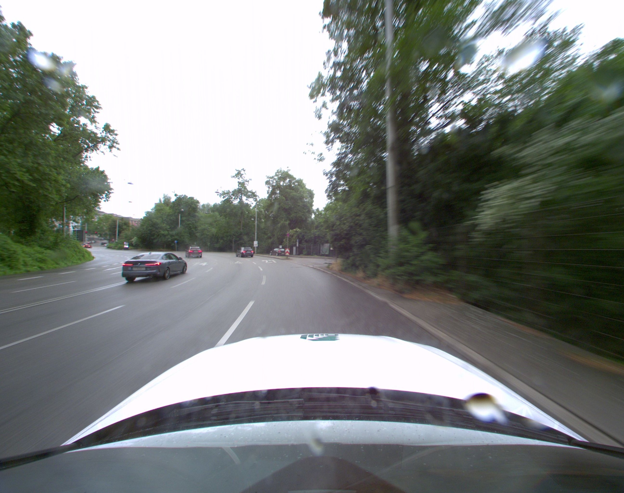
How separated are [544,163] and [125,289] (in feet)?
44.3

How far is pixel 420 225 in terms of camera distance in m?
9.89

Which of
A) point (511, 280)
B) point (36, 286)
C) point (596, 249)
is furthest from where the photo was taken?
point (36, 286)

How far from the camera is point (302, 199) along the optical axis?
2115 inches

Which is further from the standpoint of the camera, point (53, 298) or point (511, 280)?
point (53, 298)

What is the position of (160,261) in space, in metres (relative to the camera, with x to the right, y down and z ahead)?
(-7.78, 0.79, 11.68)

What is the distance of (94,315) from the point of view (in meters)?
5.65

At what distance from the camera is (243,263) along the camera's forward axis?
21.6m

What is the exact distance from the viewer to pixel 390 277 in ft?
25.9

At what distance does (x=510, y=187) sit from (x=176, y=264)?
14926 millimetres

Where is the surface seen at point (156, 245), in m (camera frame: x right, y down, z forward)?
(-49.34, 0.21, 72.06)

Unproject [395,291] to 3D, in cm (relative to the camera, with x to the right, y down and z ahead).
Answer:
(240, 138, 711)

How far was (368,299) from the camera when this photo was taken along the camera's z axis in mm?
6588

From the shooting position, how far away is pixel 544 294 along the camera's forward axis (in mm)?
5149

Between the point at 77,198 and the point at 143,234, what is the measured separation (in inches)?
1741

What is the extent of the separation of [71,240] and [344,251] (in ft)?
97.9

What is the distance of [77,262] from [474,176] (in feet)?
120

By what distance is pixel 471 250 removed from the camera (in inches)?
270

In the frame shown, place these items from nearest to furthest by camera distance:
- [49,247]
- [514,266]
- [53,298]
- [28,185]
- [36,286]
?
[514,266] < [53,298] < [36,286] < [28,185] < [49,247]

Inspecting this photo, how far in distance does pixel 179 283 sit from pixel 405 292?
977 cm

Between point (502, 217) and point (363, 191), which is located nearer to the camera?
point (502, 217)

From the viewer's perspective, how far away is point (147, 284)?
10554mm

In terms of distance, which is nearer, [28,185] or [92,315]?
[92,315]
